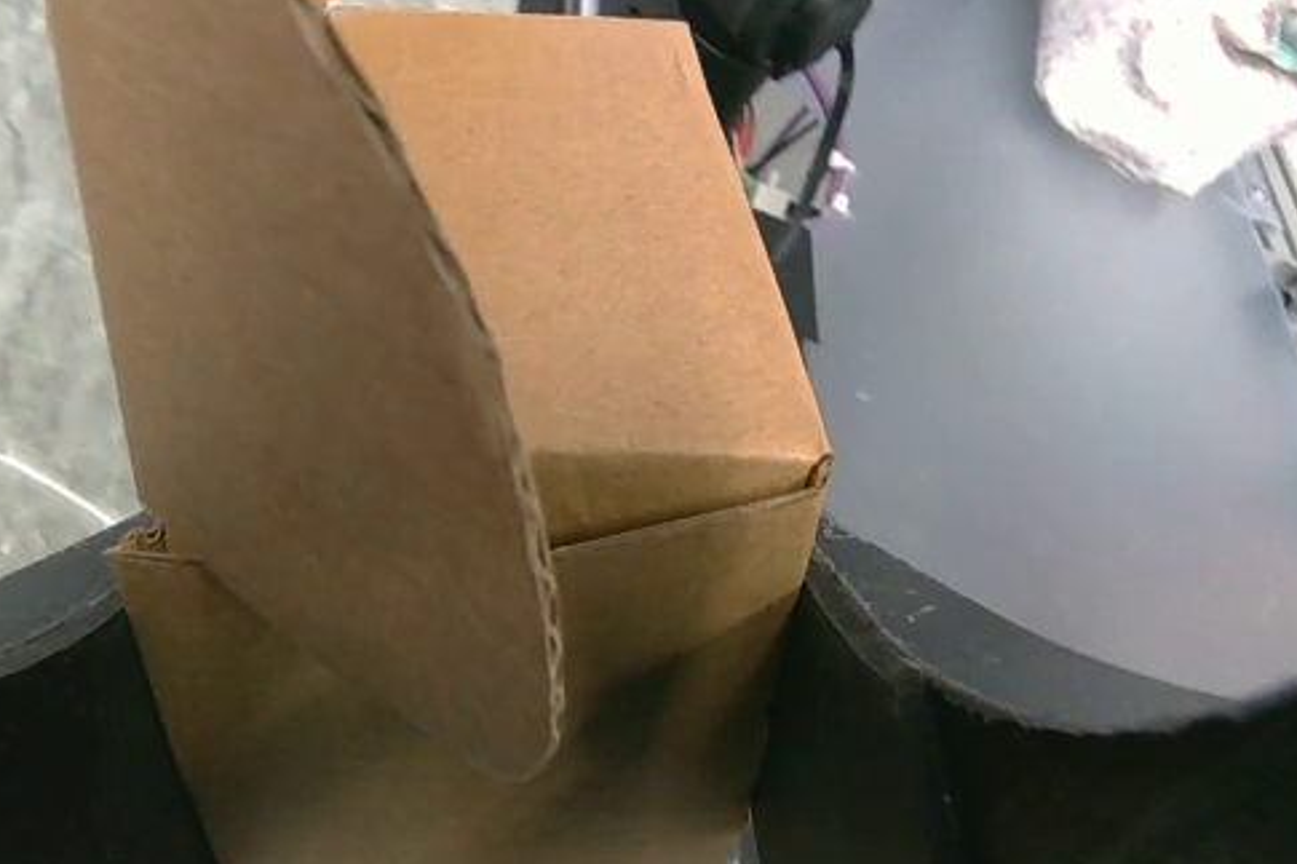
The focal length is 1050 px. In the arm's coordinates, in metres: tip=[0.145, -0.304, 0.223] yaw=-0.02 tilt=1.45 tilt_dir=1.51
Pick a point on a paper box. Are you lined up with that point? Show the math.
Paper box: at (482, 456)
Going straight down, the gripper lands at: (511, 468)
Gap right in the picture ≈ -0.024 m
Gap up in the picture ≈ -0.033 m
Picture right, in the arm's axes = (cos(yaw), sin(yaw)) = (cos(-0.02), sin(-0.02)) = (1.000, -0.020)
Picture up, in the arm's axes = (-sin(yaw), cos(yaw)) = (0.020, 1.000)
Move = gap right × picture right + gap up × picture up = -0.024 × (1.000, -0.020) + (-0.033) × (0.020, 1.000) = (-0.025, -0.033) m
New position = tip + move = (0.145, -0.304) + (-0.025, -0.033) = (0.120, -0.337) m
Distance to move = √((-0.025)² + (-0.033)²) = 0.041 m
Lined up (within 0.02 m)? 0.041 ≥ 0.02, so no
